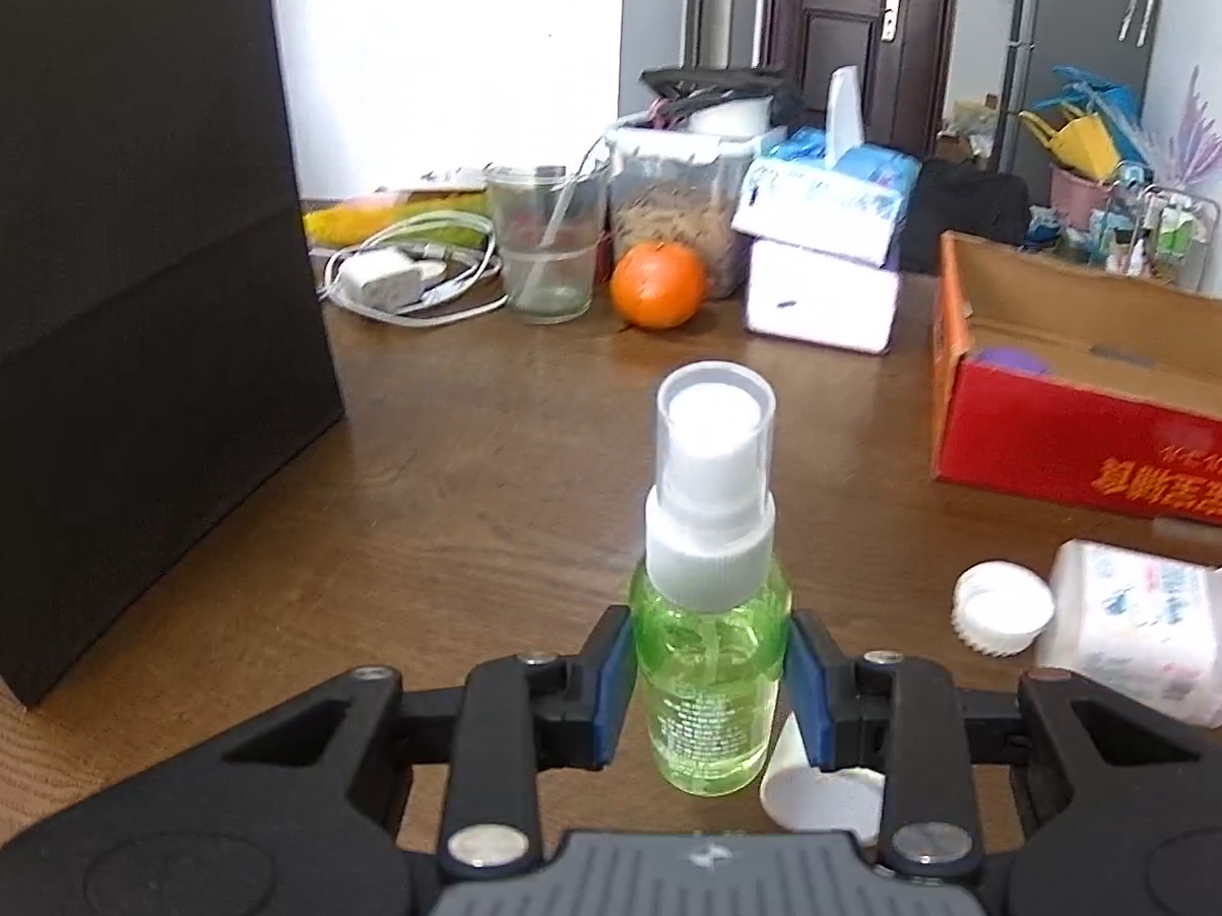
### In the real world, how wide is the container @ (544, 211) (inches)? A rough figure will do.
3 inches

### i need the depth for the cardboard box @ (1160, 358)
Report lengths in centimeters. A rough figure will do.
I'd estimate 53 centimeters.

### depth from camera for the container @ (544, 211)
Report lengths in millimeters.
About 477 millimeters from the camera.

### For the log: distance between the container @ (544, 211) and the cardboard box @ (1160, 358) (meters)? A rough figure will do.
Looks like 0.48 meters.

